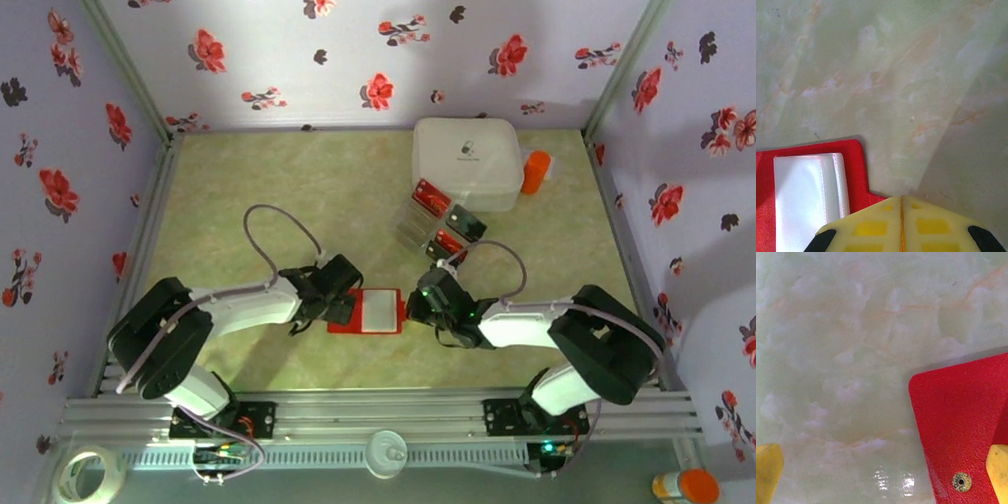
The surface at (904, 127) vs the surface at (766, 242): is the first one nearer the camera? yes
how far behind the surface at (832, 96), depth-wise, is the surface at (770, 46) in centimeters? 5.1
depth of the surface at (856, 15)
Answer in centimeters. 12.3
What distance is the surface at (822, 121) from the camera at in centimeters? 13.6
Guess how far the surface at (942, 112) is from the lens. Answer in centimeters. 8.8
